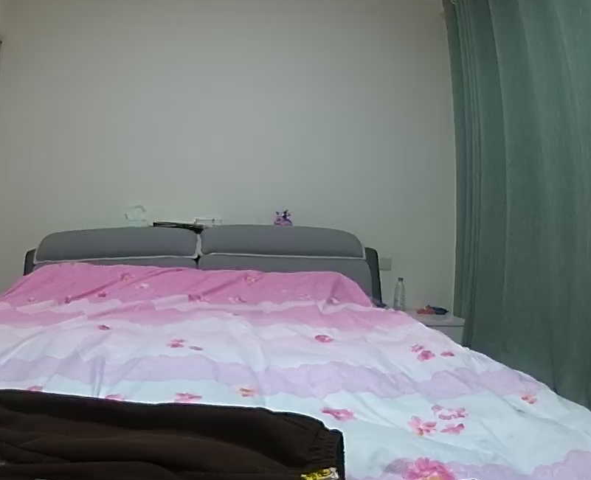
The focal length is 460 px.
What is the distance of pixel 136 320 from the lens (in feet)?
4.17

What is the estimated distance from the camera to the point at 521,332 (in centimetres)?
198.1

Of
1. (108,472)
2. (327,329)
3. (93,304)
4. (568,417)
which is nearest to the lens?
(108,472)

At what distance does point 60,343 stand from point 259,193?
1.83 meters

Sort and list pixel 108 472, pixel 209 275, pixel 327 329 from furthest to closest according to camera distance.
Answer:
pixel 209 275 > pixel 327 329 > pixel 108 472

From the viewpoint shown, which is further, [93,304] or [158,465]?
[93,304]

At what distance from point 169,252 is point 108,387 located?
1.60 m

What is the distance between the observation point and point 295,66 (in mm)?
2719

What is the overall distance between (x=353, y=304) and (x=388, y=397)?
0.90 m

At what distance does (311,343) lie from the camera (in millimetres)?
1107

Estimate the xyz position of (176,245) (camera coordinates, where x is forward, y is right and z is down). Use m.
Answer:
(2.327, -0.616, 0.016)

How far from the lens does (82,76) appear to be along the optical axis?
99.29 inches

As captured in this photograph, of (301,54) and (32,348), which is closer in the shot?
(32,348)

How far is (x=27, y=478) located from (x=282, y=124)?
2492mm

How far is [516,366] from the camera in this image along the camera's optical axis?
6.490 ft

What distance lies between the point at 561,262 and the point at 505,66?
1.09 metres

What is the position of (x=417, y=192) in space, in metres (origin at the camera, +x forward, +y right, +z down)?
(2.785, 0.758, -0.317)

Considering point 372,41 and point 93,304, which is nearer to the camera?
point 93,304

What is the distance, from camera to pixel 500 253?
221.5 centimetres

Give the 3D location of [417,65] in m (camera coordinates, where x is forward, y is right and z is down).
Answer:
(2.801, 0.812, -1.192)

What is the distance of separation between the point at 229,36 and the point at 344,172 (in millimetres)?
1127

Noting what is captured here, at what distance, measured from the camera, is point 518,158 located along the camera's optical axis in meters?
2.09

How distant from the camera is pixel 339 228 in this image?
2722 mm
